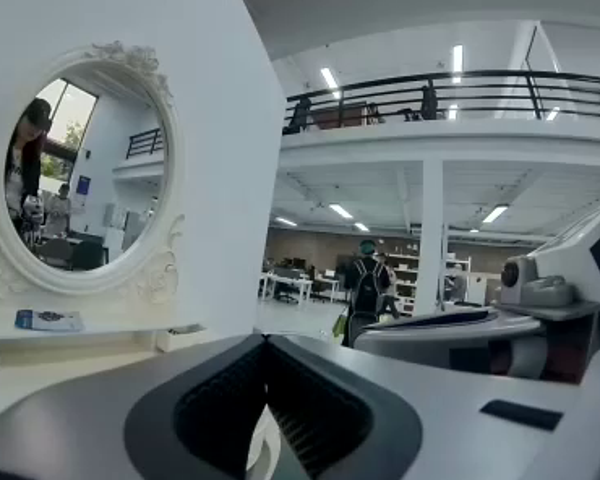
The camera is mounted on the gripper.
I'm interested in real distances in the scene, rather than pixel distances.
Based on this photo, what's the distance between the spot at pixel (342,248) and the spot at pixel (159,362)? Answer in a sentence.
I'd say 5.65 m.
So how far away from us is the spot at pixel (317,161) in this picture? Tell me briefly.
3.33 m or so.
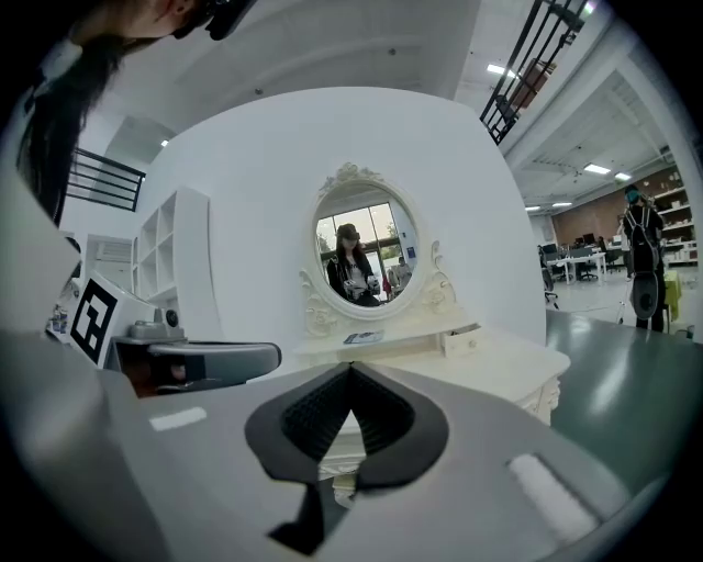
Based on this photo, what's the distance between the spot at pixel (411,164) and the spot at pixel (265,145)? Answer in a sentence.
I'd say 0.91 m.
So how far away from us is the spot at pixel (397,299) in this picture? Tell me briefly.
0.68 m or so.
